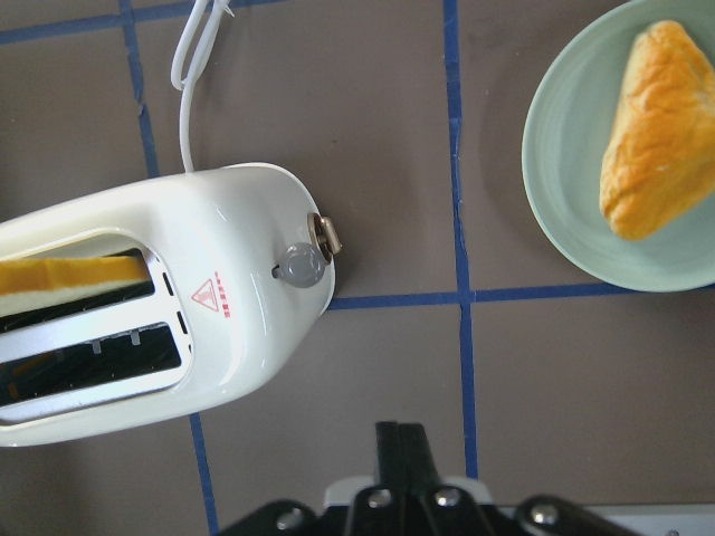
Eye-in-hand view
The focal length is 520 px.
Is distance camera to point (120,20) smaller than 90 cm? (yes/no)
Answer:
yes
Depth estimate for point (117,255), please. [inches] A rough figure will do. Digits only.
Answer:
11
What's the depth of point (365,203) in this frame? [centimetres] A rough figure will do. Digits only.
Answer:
41
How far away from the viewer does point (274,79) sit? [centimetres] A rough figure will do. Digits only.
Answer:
40
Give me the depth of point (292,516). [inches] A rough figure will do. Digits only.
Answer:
4
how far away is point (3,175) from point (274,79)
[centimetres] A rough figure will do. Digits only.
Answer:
25
